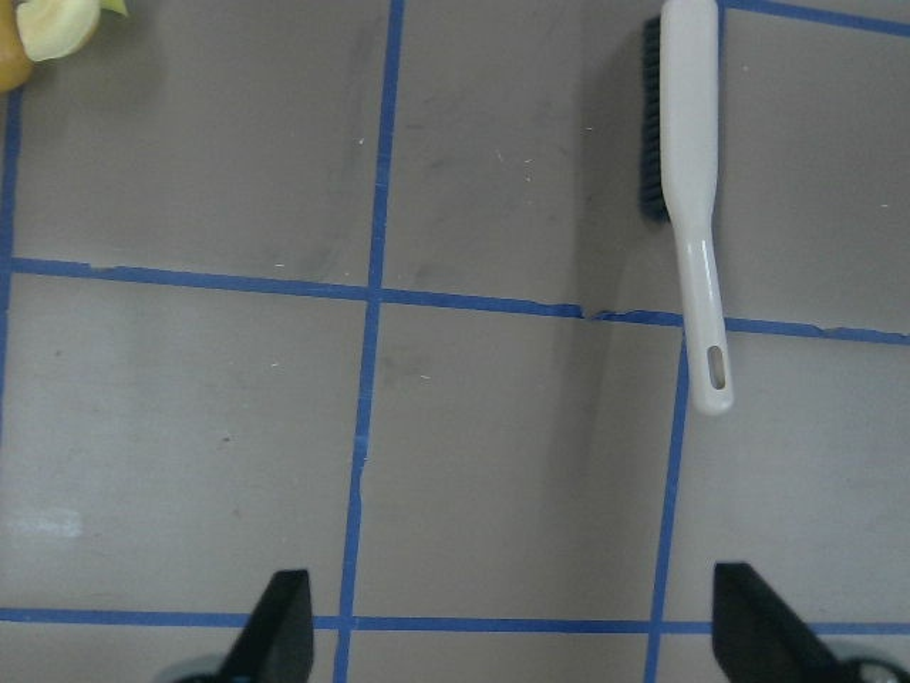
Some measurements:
Q1. Distance from the jaw tips to the white brush handle near x=690, y=70 along the approach axis, in mm?
A1. About 296 mm along the axis.

Q2. The white brush handle near x=690, y=70, left or right of the fingertips, and how much, in mm?
A2. Estimate: 141 mm right.

Q3. From the gripper's perspective, how far above or below its aim is the white brush handle near x=690, y=70, in mm?
A3. 212 mm up relative to the gripper axis.

